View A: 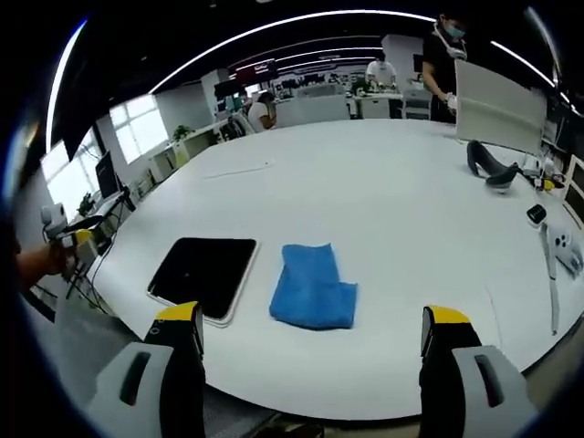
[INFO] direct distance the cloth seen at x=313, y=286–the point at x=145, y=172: 16.4 ft
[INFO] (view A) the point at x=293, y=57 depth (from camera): 12.7 ft
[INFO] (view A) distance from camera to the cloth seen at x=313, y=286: 0.8 ft
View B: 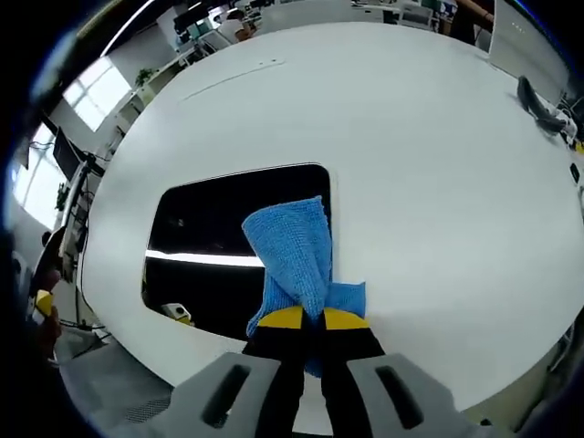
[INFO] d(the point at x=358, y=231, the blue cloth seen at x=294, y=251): 0.2 ft
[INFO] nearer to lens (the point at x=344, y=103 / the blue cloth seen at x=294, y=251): the blue cloth seen at x=294, y=251
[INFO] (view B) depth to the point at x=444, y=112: 0.6 ft
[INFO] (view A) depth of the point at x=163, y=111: 10.9 ft
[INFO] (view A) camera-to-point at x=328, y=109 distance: 3.3 ft
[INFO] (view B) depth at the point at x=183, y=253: 0.6 ft
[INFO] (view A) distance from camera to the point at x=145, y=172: 10.9 ft
